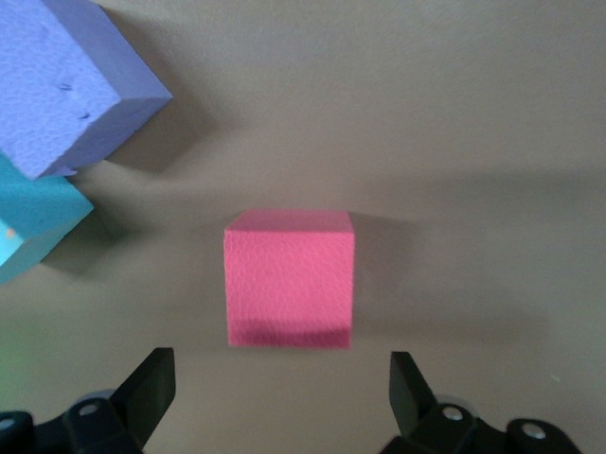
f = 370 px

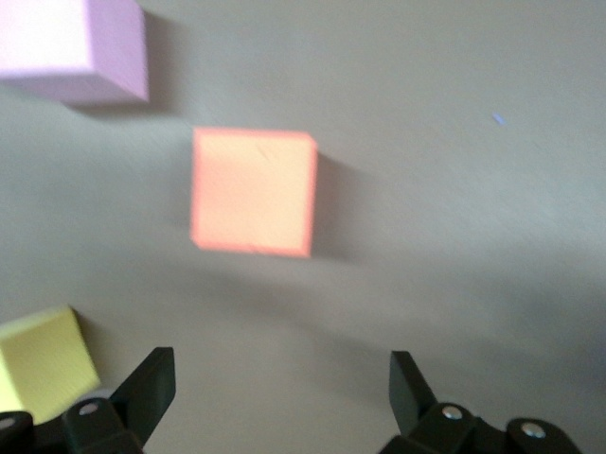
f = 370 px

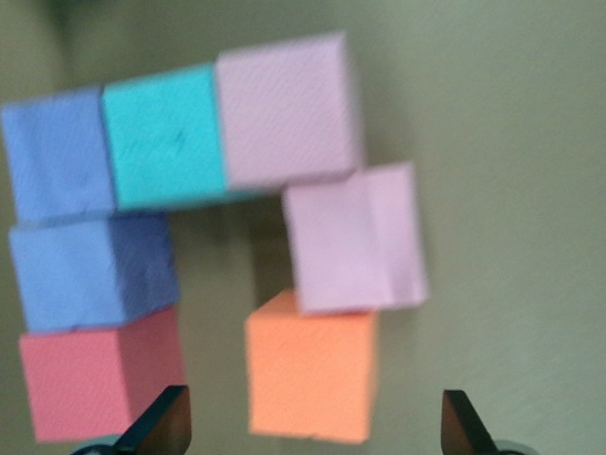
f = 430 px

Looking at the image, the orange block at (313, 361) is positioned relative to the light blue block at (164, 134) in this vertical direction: down.
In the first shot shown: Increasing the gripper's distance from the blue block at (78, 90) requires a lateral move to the right.
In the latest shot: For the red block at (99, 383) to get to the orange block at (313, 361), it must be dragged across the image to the right.
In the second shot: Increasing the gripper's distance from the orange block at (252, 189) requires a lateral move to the right.
